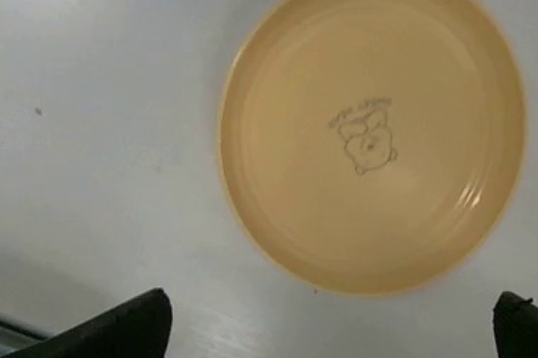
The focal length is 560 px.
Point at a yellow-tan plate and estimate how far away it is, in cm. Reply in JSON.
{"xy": [373, 128], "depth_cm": 35.0}
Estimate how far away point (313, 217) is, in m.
0.353
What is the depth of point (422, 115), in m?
0.357
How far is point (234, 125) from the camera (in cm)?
32.4
